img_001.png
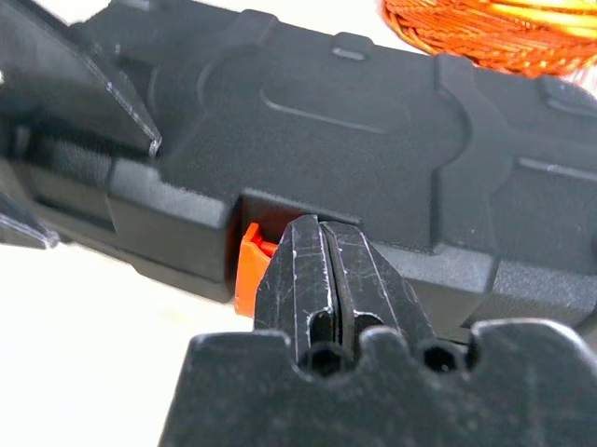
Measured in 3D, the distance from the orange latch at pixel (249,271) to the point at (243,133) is 5 cm.
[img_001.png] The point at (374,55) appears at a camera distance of 17 cm.
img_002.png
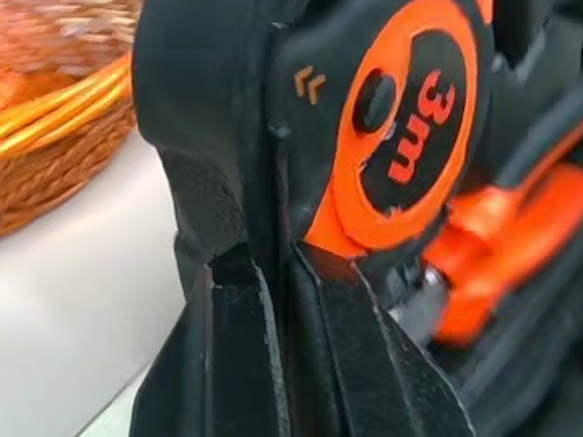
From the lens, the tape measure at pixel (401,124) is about 11 cm away.
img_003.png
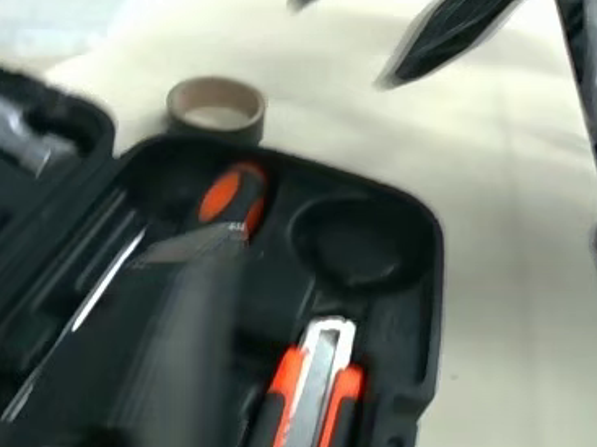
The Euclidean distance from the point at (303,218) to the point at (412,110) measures 14 cm.
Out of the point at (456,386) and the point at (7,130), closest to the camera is the point at (456,386).
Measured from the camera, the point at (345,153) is 33 cm away.
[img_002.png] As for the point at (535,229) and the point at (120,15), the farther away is the point at (120,15).
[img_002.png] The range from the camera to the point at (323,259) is 8 cm.
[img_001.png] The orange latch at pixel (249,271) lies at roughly 11 cm from the camera.
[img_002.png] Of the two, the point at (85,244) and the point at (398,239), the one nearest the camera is the point at (398,239).
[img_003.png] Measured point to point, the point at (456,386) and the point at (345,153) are 14 cm apart.
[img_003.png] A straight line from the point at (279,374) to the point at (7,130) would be 16 cm long.
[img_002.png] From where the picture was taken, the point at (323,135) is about 9 cm away.
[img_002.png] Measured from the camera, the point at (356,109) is 9 cm away.
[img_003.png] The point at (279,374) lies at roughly 21 cm from the camera.
